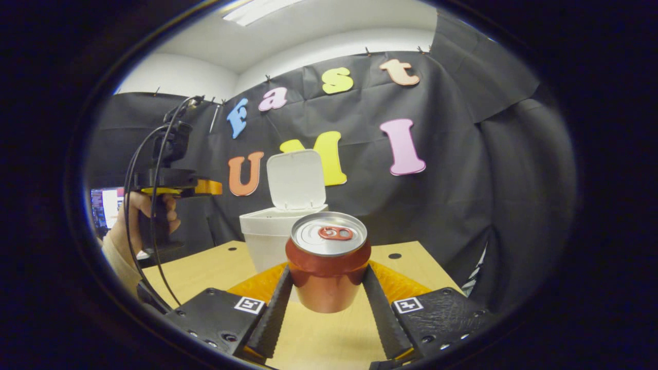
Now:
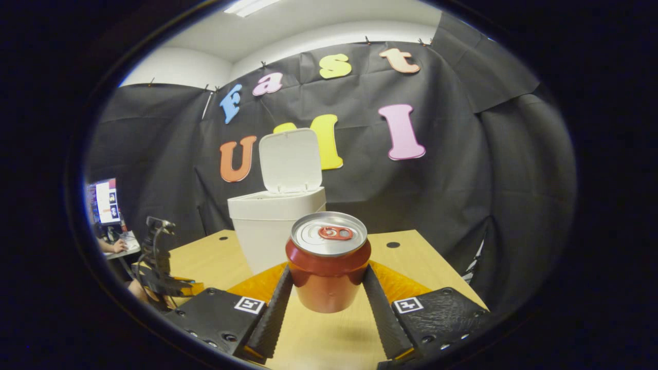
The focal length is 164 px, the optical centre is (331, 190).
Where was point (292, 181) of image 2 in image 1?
[298, 199]
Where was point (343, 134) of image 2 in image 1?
[346, 151]
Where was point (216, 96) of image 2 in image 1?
[223, 109]
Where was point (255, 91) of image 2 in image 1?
[261, 106]
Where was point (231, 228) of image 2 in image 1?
[240, 240]
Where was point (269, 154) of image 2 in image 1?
[276, 173]
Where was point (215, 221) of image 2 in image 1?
[224, 232]
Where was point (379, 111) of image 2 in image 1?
[381, 126]
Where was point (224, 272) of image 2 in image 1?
[234, 281]
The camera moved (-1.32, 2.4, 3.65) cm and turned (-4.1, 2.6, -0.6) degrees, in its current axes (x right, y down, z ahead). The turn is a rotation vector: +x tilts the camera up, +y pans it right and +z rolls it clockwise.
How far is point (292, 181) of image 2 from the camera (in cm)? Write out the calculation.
Match in image 1: (298, 199)
Lens distortion: small
With the camera's turn undone = (298, 199) rotated by (4.1, -2.6, 0.6) degrees = (290, 187)
Disparity in y = 187 - 181 = 6 px, too small to triangulate
Depth by eye ≈ 47.5 cm
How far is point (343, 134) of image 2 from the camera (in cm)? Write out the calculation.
Match in image 1: (346, 151)
Lens distortion: too large to triangulate
Depth by eye ≈ 73.2 cm
